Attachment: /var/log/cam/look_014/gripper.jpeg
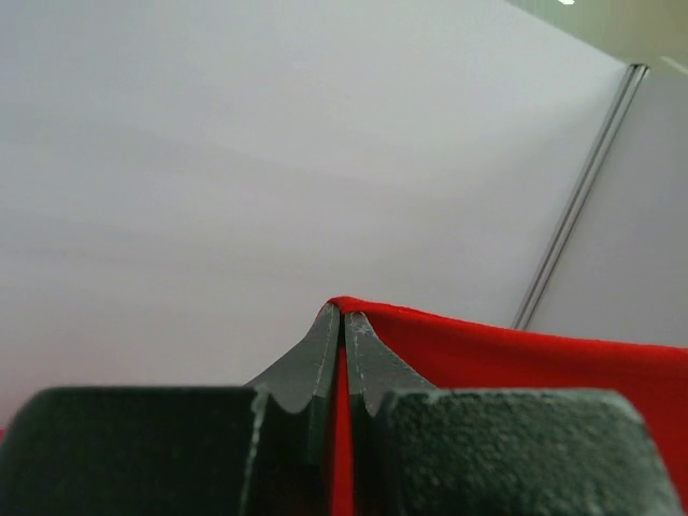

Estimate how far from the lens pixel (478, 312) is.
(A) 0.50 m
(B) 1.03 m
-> B
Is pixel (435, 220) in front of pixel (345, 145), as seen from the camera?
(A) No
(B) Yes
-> A
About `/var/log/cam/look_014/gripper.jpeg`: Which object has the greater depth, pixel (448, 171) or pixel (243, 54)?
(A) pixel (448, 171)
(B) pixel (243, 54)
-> A
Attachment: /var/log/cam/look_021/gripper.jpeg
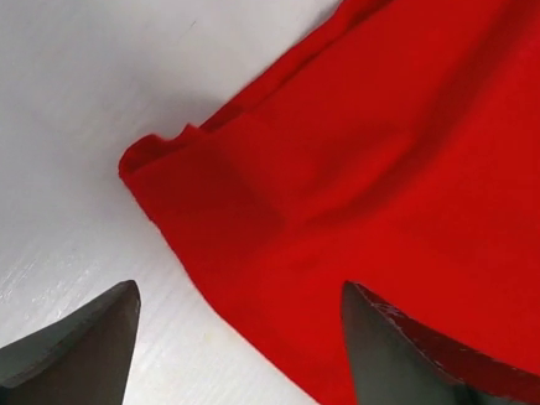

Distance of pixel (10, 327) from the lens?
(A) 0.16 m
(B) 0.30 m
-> A
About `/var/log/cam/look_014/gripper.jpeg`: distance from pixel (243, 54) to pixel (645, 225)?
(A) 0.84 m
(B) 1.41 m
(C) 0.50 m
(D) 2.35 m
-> A
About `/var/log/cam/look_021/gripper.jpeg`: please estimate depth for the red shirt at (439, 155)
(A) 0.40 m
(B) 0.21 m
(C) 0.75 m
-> B
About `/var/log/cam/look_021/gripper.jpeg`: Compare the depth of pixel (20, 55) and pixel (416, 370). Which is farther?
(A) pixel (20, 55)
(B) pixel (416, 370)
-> A
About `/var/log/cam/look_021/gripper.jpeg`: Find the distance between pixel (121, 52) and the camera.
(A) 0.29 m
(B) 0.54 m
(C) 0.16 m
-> C
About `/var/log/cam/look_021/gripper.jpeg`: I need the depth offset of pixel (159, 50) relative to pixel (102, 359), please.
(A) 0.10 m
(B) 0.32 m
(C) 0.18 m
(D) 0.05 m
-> D
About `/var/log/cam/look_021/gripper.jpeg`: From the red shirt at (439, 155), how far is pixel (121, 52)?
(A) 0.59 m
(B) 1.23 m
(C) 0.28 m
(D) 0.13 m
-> D
